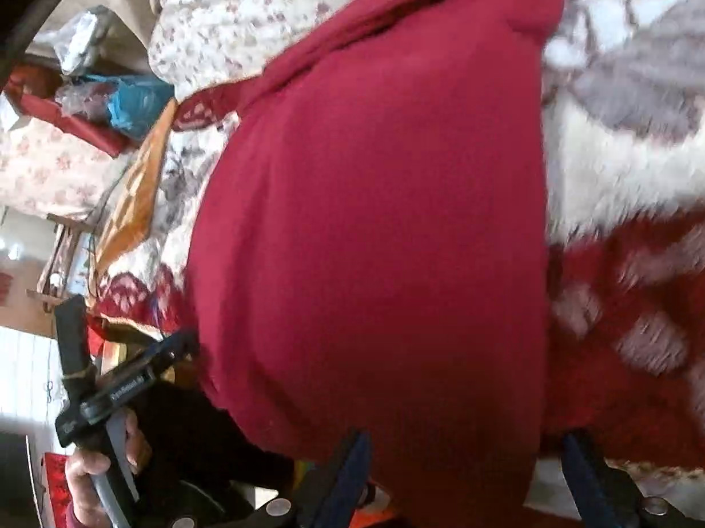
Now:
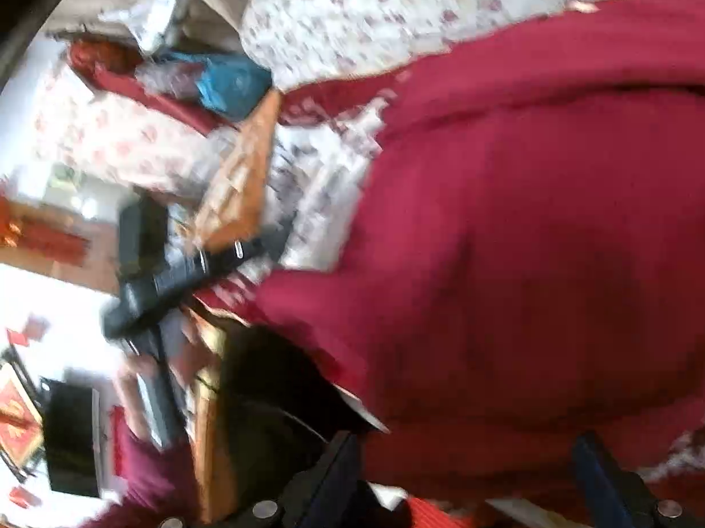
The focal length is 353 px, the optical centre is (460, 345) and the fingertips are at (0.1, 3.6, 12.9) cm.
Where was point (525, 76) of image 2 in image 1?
[350, 17]
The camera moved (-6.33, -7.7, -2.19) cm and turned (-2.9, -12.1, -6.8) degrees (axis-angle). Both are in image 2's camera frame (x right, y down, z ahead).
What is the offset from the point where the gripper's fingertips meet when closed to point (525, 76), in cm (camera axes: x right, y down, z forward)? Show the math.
Match in image 1: (350, 17)
Lens distortion: too large to triangulate
Depth ≈ 18.8 cm
Right of the camera ≈ 4.5 cm
Down from the camera ≈ -18.5 cm
From the fingertips = (right, down, depth) − fingertips = (4.5, -18.5, 18.8) − (0.1, 3.6, 12.9) = (4.4, -22.1, 5.9) cm
Between the fingers? no
